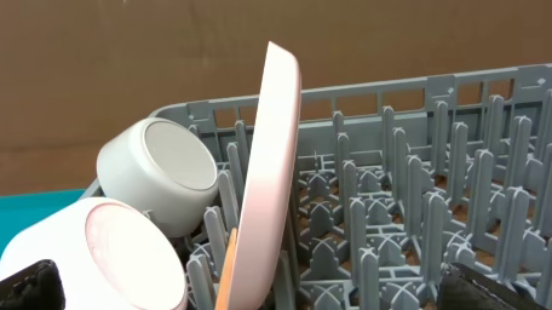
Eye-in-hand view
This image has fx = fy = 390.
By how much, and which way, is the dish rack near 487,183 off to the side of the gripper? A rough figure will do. Right: 19 centimetres.
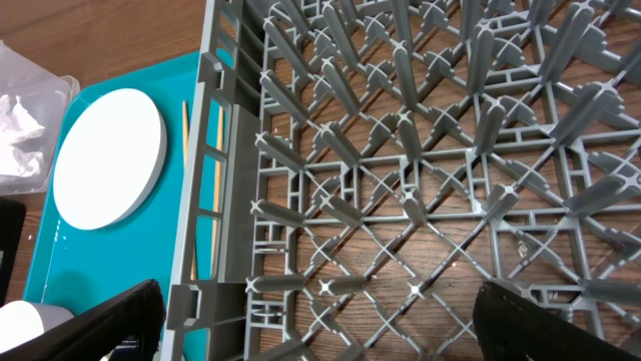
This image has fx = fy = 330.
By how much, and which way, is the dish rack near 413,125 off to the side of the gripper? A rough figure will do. Right: 6 centimetres.
